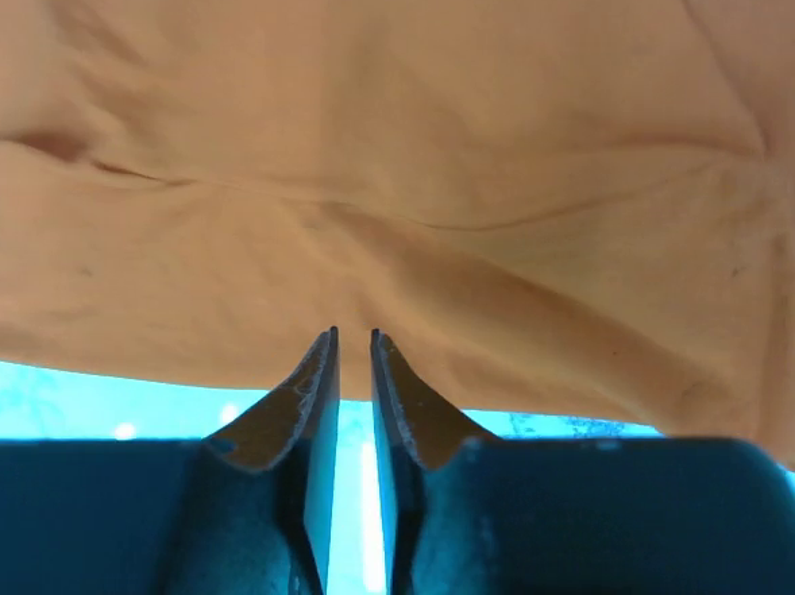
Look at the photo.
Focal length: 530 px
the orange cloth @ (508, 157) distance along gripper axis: 2.0 inches.
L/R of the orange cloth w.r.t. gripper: Right.
